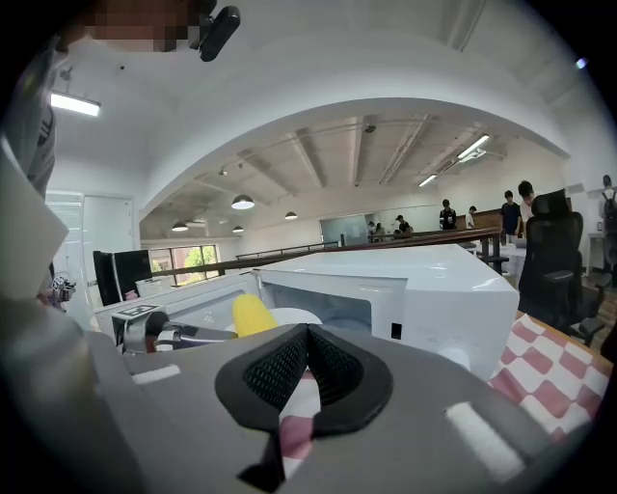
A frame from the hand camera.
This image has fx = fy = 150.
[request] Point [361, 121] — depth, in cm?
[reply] 219.8
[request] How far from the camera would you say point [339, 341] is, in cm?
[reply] 8.0
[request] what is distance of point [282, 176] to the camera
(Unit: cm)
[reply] 448.0
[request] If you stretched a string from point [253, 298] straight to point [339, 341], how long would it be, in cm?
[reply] 15.9
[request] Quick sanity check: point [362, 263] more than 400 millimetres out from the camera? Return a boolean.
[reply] False
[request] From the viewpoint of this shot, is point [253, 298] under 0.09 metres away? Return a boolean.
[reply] False
